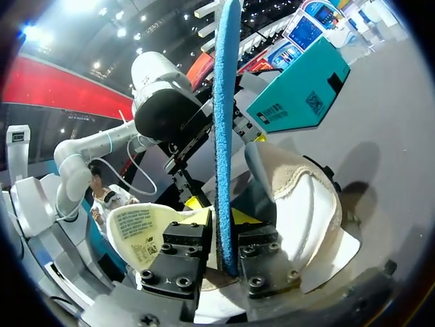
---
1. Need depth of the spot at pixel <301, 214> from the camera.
0.06 m
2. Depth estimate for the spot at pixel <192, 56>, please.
5.65 m
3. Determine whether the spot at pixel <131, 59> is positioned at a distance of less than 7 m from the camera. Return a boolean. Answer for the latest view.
true
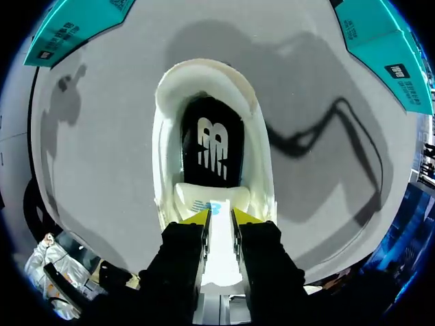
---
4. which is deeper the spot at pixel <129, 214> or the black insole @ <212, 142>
the spot at pixel <129, 214>
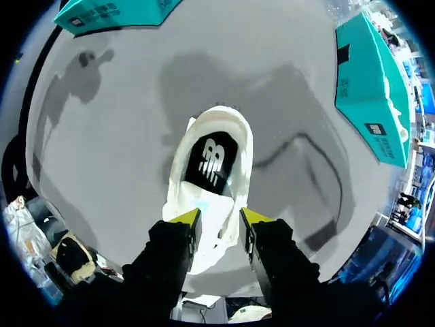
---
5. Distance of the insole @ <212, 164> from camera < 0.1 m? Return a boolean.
false
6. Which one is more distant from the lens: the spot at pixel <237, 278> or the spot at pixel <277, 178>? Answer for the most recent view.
the spot at pixel <237, 278>
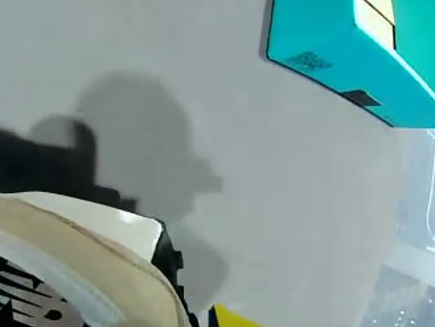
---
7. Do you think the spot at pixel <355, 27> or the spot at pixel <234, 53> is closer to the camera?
the spot at pixel <355, 27>
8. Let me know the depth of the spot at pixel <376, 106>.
0.37 m
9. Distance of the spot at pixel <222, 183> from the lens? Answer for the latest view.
0.31 m
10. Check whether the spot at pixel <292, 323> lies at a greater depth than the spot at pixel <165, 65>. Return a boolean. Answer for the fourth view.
true
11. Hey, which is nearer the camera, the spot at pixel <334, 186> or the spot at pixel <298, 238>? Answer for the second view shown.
the spot at pixel <334, 186>
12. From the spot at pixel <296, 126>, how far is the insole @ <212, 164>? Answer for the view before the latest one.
0.17 m
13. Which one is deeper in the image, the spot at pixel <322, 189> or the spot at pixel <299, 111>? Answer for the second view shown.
the spot at pixel <322, 189>
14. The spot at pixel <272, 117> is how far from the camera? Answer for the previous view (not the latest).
0.22 m
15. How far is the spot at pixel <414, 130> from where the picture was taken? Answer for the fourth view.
0.49 m
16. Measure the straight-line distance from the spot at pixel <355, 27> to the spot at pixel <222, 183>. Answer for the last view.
0.21 m
